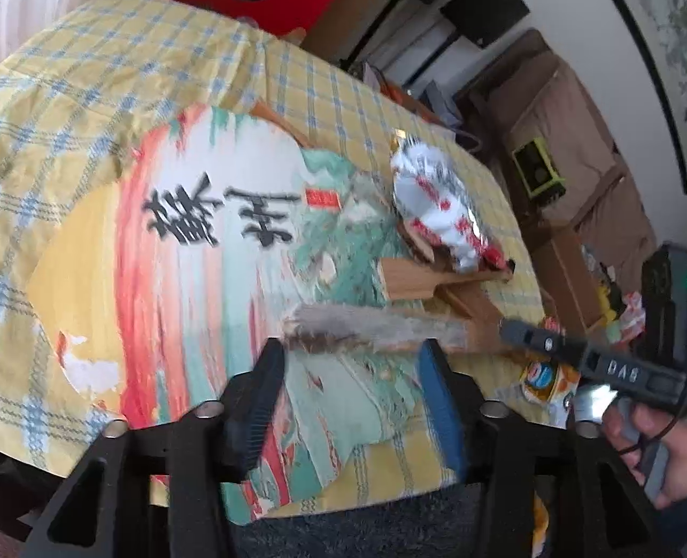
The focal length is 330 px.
What's the camera depth reading for point (326,507)?
12.6 cm
Estimate the distance from the camera to point (253,247).
14.1 cm
How much distance separates the camera from point (422,99)?
102.0 cm
Need the closer of point (606,192) and the large paper folding fan at (204,260) to the camera.
the large paper folding fan at (204,260)
Tell me how far into the scene point (372,17) sits, measured from the camera.
69.7 cm
Are the camera and point (398,433) more than 10 cm apart? Yes or no?
yes
